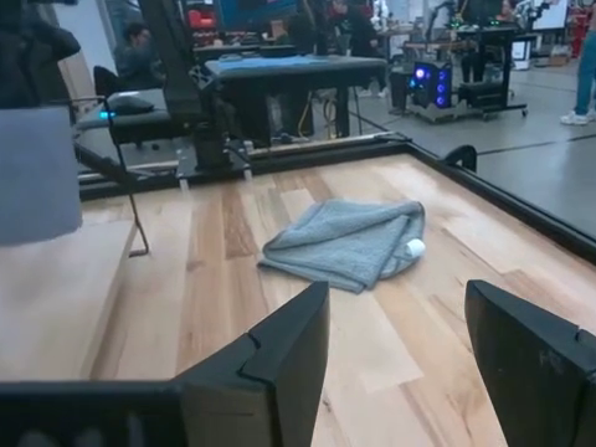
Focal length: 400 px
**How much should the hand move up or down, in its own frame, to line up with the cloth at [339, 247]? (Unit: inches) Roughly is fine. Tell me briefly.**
You'd move 5 inches down.

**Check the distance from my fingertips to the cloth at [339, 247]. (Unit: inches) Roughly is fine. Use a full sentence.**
The gap from the gripper tips to the cloth at [339, 247] is around 13 inches.

